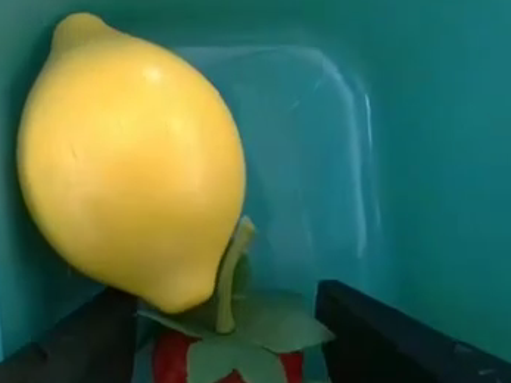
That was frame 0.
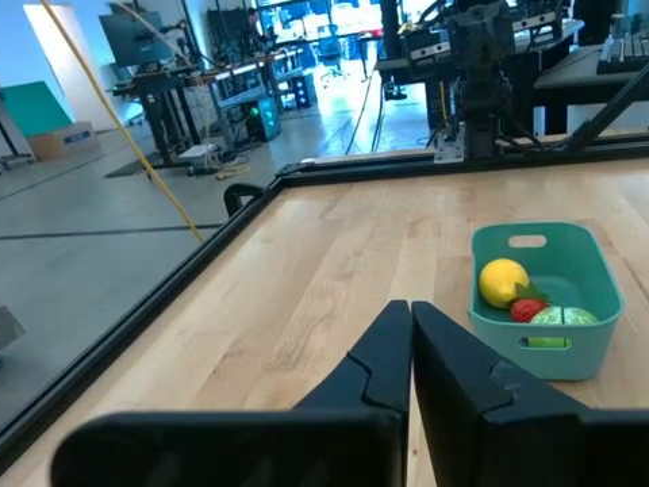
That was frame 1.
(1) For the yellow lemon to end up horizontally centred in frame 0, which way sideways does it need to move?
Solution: right
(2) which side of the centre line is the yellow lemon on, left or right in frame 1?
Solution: right
